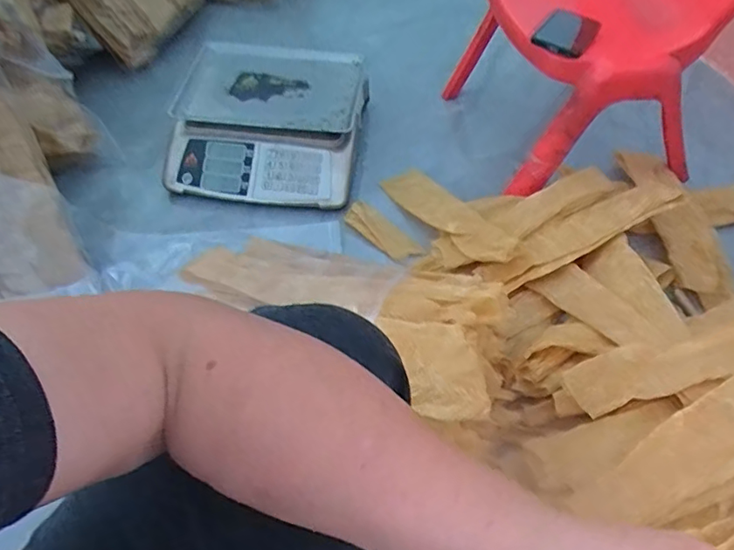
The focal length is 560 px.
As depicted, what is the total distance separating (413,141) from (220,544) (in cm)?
94.6

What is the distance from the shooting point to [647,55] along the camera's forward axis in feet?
2.894

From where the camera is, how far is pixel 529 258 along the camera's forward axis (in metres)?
0.865

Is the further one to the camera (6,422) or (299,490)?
(299,490)

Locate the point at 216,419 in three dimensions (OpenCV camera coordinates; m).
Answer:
(-0.071, 0.068, 0.265)

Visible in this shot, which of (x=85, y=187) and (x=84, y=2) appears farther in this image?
(x=85, y=187)

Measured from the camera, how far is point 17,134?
887mm

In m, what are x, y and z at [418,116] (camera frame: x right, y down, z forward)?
(0.108, -0.330, 1.163)

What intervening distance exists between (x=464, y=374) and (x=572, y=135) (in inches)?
20.62

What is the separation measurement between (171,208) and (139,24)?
20.76 inches

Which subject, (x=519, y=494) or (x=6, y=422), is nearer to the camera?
(x=6, y=422)

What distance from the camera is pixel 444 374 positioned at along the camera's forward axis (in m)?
0.569

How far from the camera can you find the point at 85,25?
1.124 m

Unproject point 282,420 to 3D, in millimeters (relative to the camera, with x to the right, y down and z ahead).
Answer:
(-40, 68, 263)

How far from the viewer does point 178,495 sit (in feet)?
1.053

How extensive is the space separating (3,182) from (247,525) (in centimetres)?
73.1

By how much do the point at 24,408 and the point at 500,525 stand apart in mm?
201

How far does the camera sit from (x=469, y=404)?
1.795 feet

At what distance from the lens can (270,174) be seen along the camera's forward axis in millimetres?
1000

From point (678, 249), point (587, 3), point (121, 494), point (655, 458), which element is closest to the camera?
point (121, 494)

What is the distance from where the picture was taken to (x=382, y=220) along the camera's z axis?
988 millimetres

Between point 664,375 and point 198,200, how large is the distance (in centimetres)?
80.8

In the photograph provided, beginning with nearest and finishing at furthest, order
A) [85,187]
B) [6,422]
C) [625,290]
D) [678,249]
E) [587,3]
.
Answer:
[6,422], [625,290], [678,249], [587,3], [85,187]
